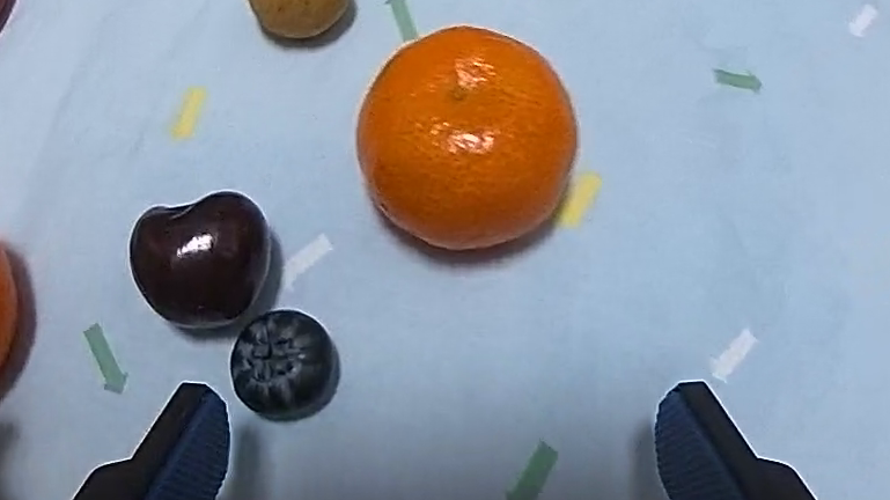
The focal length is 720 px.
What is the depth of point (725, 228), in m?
0.158
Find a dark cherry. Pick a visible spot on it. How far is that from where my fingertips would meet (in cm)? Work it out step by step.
Where the fingertips would meet: pixel (445, 399), depth ≈ 12.9 cm
Dark cherry: pixel (200, 257), depth ≈ 13.5 cm
Forward = object depth - fingertip depth = 13.5 - 12.9 = 0.6 cm
Right of the fingertips ≈ -4.8 cm
Down from the fingertips ≈ -2.6 cm
Total distance = √(forward² + right² + down²) = √(0.6² + (-4.8)² + (-2.6)²) = 5.5 cm
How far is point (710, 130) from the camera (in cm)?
16.9
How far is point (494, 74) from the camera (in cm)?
13.7
